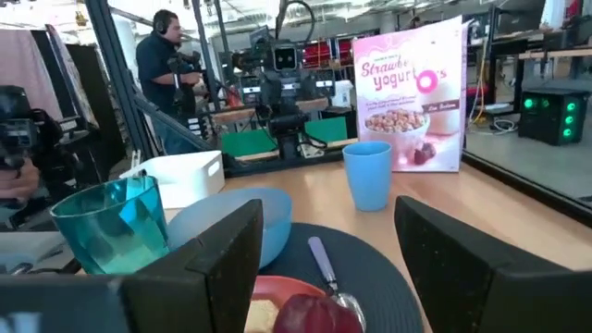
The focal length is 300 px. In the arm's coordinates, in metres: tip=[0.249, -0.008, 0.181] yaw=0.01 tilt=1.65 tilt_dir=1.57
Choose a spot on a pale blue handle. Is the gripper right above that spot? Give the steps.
Pale blue handle: at (315, 244)
Spot straight below the gripper: below the picture
Error right in the picture: about -0.005 m
Error up in the picture: about 0.271 m
Picture right, in the arm's axes = (cos(yaw), sin(yaw)) = (cos(0.01), sin(0.01)) = (1.000, 0.010)
Picture up, in the arm's axes = (-sin(yaw), cos(yaw)) = (-0.010, 1.000)
Move = error right * picture right + error up * picture up = -0.005 * (1.000, 0.010) + 0.271 * (-0.010, 1.000) = (-0.008, 0.271) m
Target = tip + move = (0.249, -0.008) + (-0.008, 0.271) = (0.241, 0.263) m
Distance to move = sqrt((-0.008)^2 + 0.271^2) = 0.271 m
Lined up (within 0.02 m)? 0.271 >= 0.02, so no
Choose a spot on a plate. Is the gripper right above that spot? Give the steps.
Plate: at (276, 288)
Spot straight below the gripper: below the picture
Error right in the picture: about -0.054 m
Error up in the picture: about 0.177 m
Picture right, in the arm's axes = (cos(yaw), sin(yaw)) = (cos(0.01), sin(0.01)) = (1.000, 0.010)
Picture up, in the arm's axes = (-sin(yaw), cos(yaw)) = (-0.010, 1.000)
Move = error right * picture right + error up * picture up = -0.054 * (1.000, 0.010) + 0.177 * (-0.010, 1.000) = (-0.056, 0.176) m
Target = tip + move = (0.249, -0.008) + (-0.056, 0.176) = (0.193, 0.168) m
Distance to move = sqrt((-0.056)^2 + 0.176^2) = 0.185 m
Lined up (within 0.02 m)? 0.185 >= 0.02, so no
